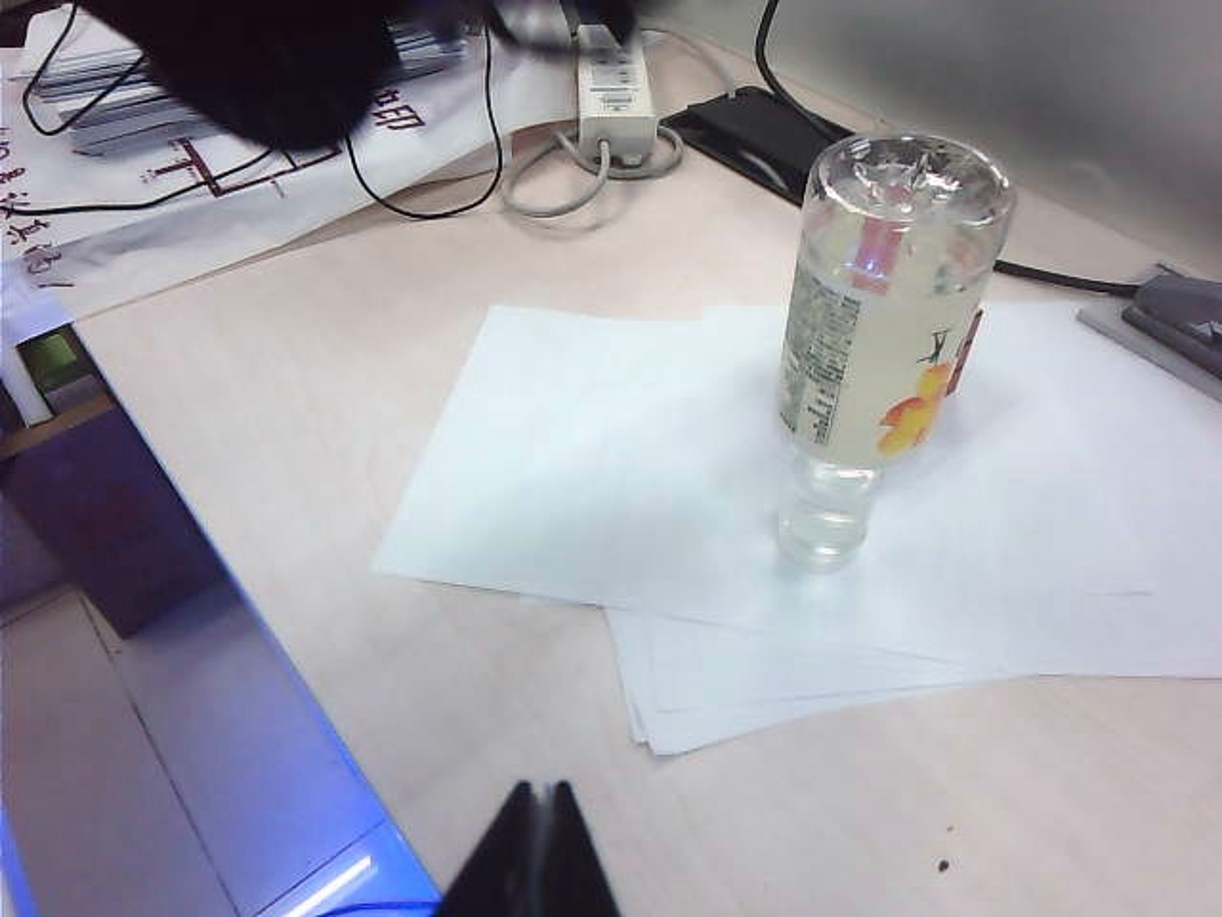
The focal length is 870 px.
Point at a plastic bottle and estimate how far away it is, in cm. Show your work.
Position in the image: (881, 323)
Endpoints: (784, 330), (955, 373)
Size in the image = √((955 - 784)² + (373 - 330)²) = 176 px
Real size ≈ 6.3 cm
Depth = focal length × real size / size in the image = 870 × 6.3 / 176 = 31.1 cm
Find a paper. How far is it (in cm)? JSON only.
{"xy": [611, 459], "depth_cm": 47.0}
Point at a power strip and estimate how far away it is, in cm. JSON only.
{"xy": [619, 88], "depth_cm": 67.3}
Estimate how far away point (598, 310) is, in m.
0.557
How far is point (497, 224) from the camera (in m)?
0.626
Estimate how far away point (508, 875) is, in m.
0.079
